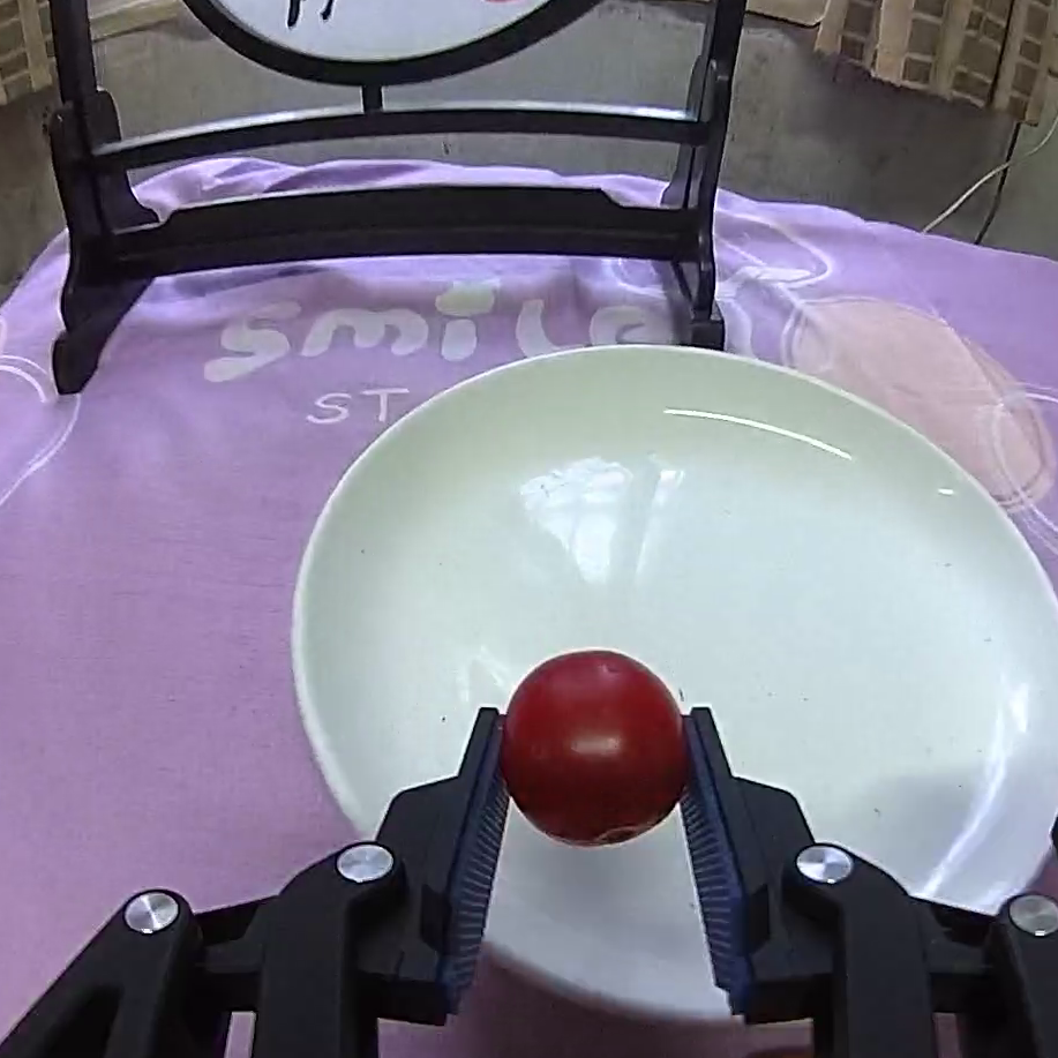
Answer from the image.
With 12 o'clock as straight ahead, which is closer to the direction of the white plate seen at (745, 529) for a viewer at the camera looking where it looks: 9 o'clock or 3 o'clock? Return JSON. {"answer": "3 o'clock"}
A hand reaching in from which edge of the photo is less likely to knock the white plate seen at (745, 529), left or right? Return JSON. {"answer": "left"}
